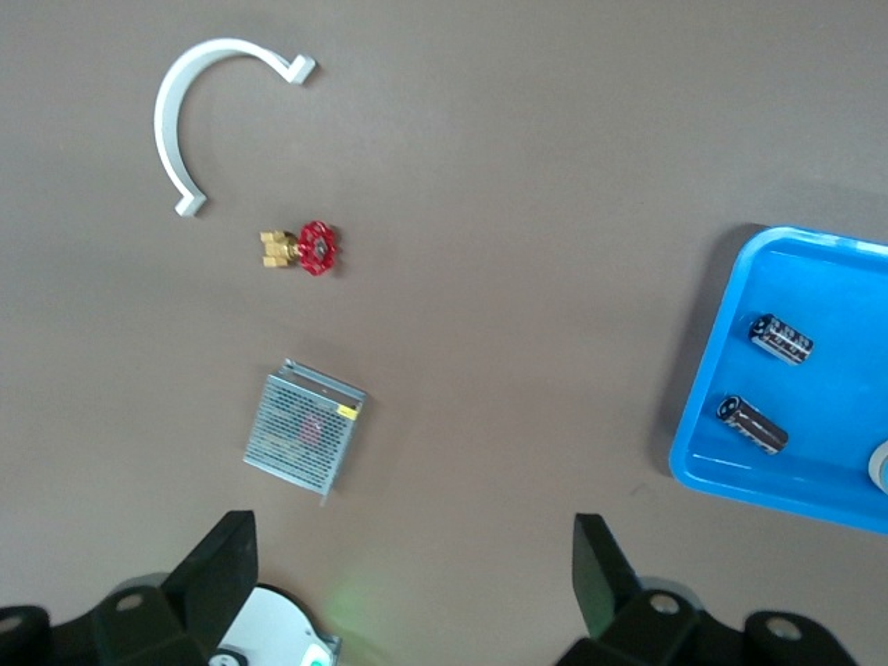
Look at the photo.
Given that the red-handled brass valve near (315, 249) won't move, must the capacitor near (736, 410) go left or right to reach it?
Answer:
left
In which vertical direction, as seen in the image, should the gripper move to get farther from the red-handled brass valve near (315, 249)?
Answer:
down
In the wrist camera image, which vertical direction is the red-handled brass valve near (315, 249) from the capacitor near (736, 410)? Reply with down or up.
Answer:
up
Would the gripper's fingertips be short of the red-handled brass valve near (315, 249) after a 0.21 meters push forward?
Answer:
yes
